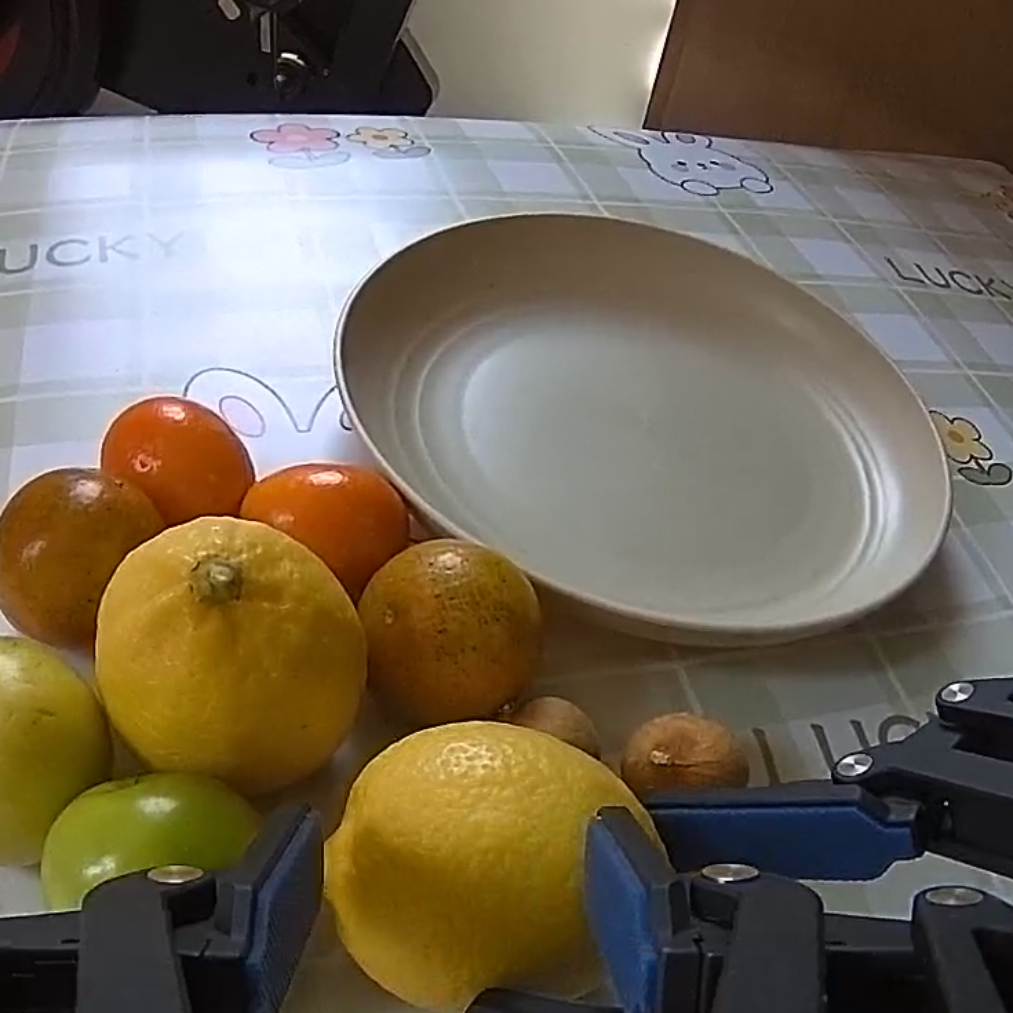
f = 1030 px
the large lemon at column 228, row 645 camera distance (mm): 176
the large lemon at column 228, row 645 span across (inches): 2.0
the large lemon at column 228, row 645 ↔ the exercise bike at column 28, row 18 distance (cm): 113.4
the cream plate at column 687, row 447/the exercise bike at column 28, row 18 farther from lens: exercise bike
